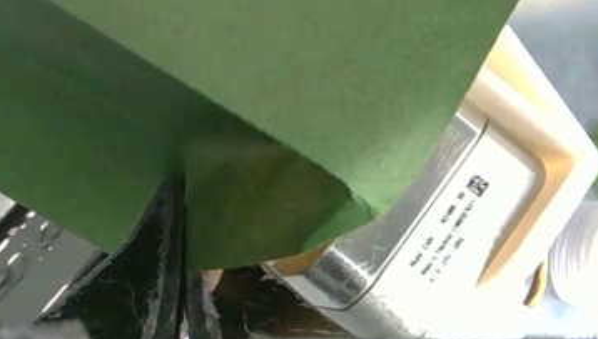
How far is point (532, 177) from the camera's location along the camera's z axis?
0.14 meters

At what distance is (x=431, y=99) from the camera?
4.08 inches

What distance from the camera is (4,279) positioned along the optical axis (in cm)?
30.8

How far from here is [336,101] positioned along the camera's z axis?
10.1 centimetres

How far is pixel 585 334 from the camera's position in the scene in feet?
2.35

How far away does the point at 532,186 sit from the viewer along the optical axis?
0.472 feet

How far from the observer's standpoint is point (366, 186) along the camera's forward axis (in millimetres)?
99

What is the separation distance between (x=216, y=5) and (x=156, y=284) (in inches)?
1.54

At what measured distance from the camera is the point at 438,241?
0.456ft

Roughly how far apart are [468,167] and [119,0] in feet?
0.24

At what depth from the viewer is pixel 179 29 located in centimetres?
9.9

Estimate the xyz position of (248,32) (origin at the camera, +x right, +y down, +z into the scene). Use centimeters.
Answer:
(-0.7, -1.9, 9.9)

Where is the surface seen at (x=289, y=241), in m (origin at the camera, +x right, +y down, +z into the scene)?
(-0.002, 0.010, 0.105)

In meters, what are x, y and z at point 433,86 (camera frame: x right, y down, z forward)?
(0.018, -0.012, 0.104)

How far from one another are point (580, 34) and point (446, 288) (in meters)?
0.58
